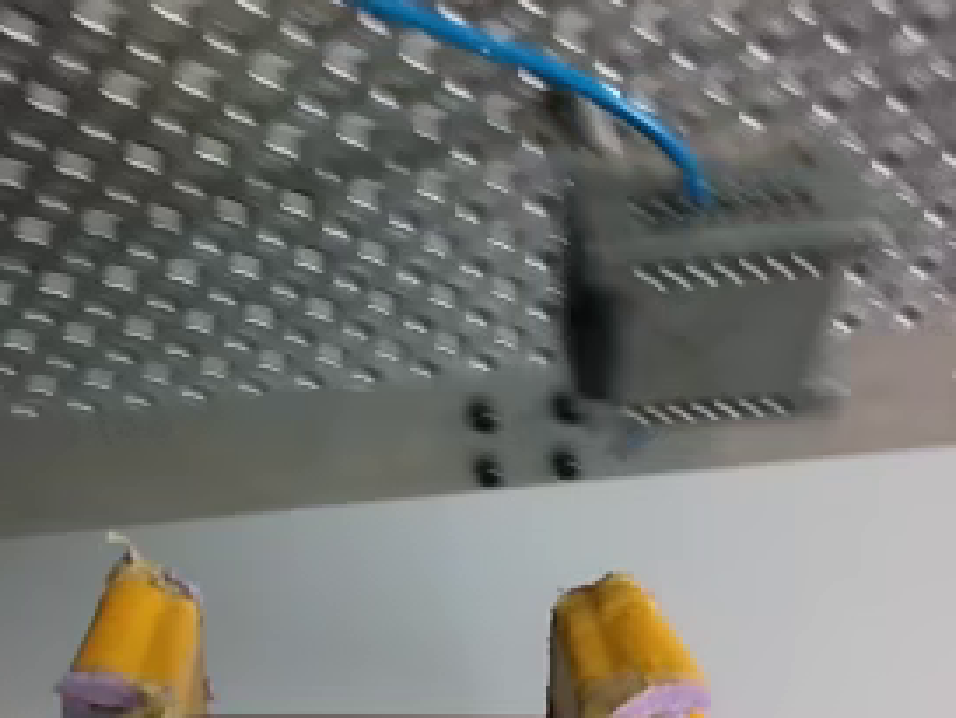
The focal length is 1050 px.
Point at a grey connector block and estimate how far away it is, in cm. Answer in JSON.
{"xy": [702, 285], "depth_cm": 16.8}
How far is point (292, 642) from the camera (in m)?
0.82
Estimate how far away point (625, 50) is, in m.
0.28
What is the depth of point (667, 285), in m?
0.17
